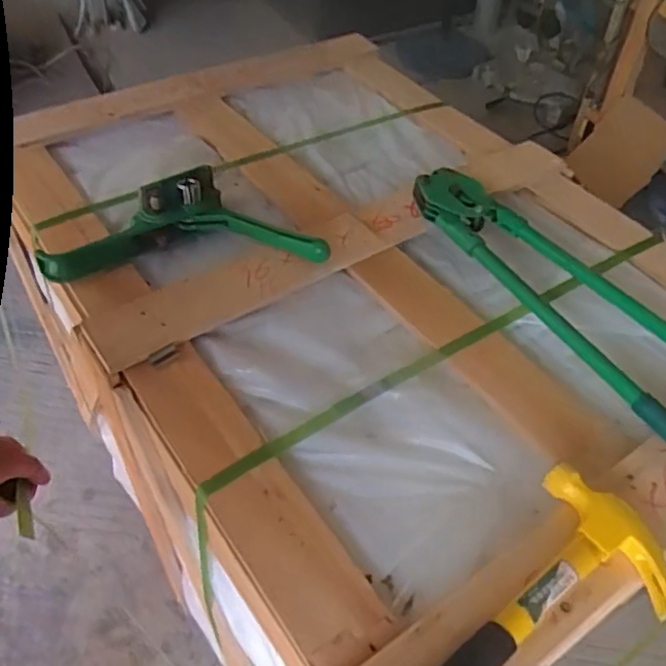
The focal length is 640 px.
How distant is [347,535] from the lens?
23.55 inches

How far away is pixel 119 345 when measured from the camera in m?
0.710

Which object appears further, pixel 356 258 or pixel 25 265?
pixel 25 265

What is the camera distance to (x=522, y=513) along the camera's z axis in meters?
0.613

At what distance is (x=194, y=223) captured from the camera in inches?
34.32

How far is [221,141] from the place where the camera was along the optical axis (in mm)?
1037

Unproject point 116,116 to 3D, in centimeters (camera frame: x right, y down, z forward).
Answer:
(-36.5, -36.5, 107.7)

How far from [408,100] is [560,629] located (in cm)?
93.8

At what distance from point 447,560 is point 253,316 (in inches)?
14.26

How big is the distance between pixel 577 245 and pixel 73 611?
4.018 feet

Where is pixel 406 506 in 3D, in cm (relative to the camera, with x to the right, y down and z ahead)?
(7.2, 16.9, 62.2)

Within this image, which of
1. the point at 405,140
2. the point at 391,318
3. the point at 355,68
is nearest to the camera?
the point at 391,318

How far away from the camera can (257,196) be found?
96.6 cm

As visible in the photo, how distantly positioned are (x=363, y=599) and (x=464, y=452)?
190 mm

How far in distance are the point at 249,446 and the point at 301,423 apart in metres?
0.060

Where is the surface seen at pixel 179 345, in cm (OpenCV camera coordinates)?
(-17.5, 1.5, 72.6)

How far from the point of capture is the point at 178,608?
1.320 metres

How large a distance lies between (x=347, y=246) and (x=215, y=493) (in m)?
0.384

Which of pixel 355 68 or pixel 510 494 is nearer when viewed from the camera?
pixel 510 494

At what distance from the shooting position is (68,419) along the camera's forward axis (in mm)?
1662

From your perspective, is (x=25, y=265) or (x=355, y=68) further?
(x=355, y=68)

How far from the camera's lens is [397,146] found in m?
1.047

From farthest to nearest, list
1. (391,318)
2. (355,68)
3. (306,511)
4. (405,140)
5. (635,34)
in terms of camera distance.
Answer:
(635,34) > (355,68) > (405,140) > (391,318) > (306,511)
